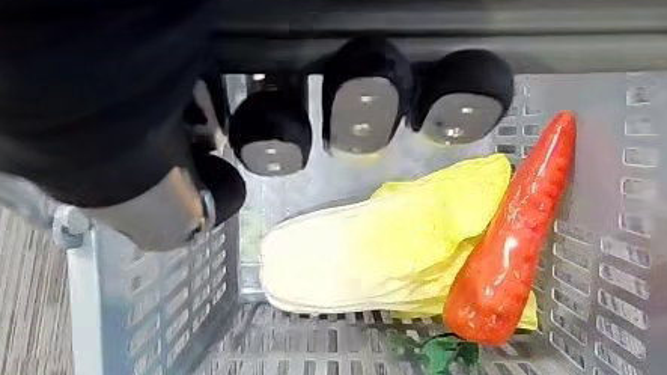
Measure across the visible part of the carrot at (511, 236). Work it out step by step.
Real size ≈ 15.4 cm
Endpoints: (471, 340), (559, 114)
Size in the image = √((559 − 471)² + (340 − 114)²) = 243 px
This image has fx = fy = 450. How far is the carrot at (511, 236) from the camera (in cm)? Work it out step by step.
Depth = focal length × real size / size in the image = 450 × 15.4 / 243 = 28.5 cm
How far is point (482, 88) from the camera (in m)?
0.08
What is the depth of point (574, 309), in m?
0.28
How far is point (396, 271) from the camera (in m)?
0.33
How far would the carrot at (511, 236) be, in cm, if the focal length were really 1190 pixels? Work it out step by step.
Depth = focal length × real size / size in the image = 1190 × 15.4 / 243 = 75.4 cm
